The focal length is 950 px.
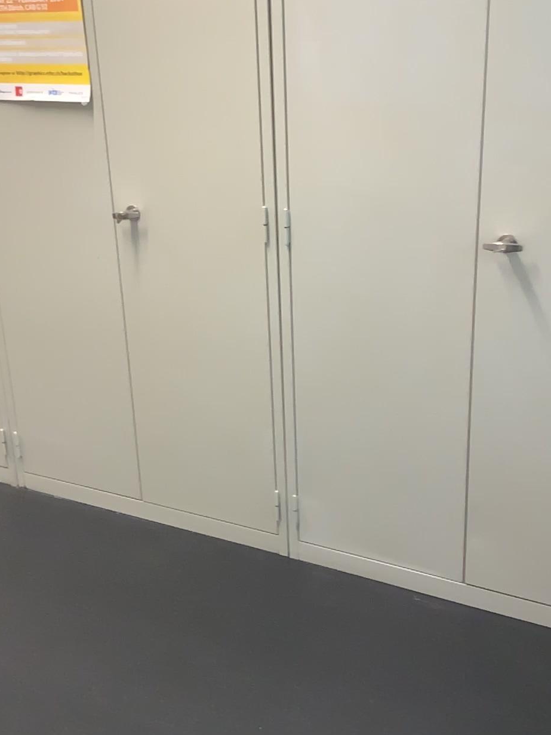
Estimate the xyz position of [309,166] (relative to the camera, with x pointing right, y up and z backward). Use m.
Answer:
(0.08, 0.48, -2.25)

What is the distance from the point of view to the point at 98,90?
8.04ft

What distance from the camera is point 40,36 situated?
2470 millimetres

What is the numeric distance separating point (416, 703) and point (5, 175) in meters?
1.78

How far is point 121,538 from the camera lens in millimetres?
2818

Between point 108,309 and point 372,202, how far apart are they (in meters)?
0.88

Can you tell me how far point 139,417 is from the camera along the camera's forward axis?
279 centimetres

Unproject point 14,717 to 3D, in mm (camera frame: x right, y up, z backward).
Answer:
(-576, -770, -2120)

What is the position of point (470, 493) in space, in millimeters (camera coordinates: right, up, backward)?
(478, -308, -2355)

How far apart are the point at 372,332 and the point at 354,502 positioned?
1.59 ft

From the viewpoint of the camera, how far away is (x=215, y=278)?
2.48 m

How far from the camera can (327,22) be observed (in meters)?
2.10

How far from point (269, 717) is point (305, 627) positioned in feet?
1.08

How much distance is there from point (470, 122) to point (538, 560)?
1061 mm

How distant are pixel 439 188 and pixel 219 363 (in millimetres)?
788

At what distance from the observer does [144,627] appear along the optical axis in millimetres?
2411

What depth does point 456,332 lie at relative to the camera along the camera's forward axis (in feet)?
7.29

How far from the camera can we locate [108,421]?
2850 mm
